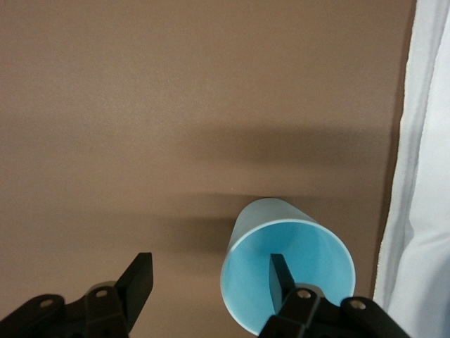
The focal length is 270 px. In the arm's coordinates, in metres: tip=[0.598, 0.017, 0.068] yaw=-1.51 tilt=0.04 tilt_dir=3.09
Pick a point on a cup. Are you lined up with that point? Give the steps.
Cup: at (319, 269)
Spot straight below the gripper: (215, 234)
Error right in the picture ≈ 0.074 m
Error up in the picture ≈ -0.008 m
Picture right, in the arm's axes = (cos(yaw), sin(yaw)) = (cos(-1.51), sin(-1.51)) = (0.061, -0.998)
Picture up, in the arm's axes = (-sin(yaw), cos(yaw)) = (0.998, 0.061)
Move = error right × picture right + error up × picture up = 0.074 × (0.061, -0.998) + (-0.008) × (0.998, 0.061) = (-0.003, -0.074) m
Target = tip + move = (0.598, 0.017) + (-0.003, -0.074) = (0.595, -0.057) m
Length of the move = √((-0.003)² + (-0.074)²) = 0.074 m
Lined up (within 0.02 m)? 0.074 ≥ 0.02, so no
